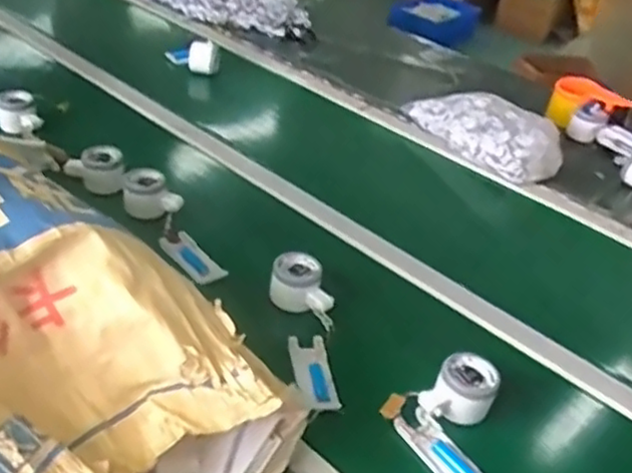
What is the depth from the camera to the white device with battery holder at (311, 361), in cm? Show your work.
Opposite edges: (288, 252), (336, 411)
Physical size across the line of sight ≈ 18.9 cm
Apparent size = √((336 − 288)² + (411 − 252)²) = 166 px
Focal length ≈ 690 px
Distance from the camera = focal length × physical size ÷ apparent size = 690 × 18.9 ÷ 166 = 78.6 cm
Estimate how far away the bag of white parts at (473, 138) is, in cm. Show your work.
Opposite edges: (405, 105), (555, 175)
Physical size across the line of sight ≈ 29.2 cm
Apparent size = √((555 − 405)² + (175 − 105)²) = 166 px
Distance from the camera = focal length × physical size ÷ apparent size = 690 × 29.2 ÷ 166 = 121.4 cm
